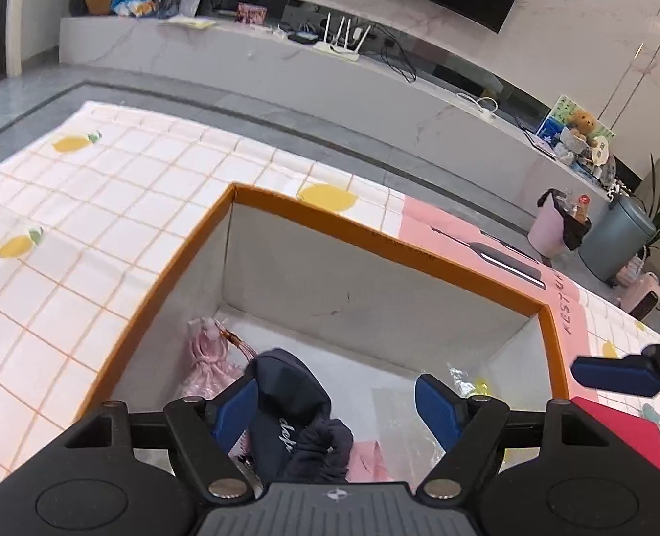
line length the navy cloth at 286,409 to the pink pouch doll at 210,355 - 0.05 meters.
the point at 486,218 depth from viewpoint - 1.33 meters.
the lemon-print checked cloth at 66,262 z distance from camera - 0.23 meters.
lens-to-pink pouch doll at 210,355 distance - 0.20 meters.
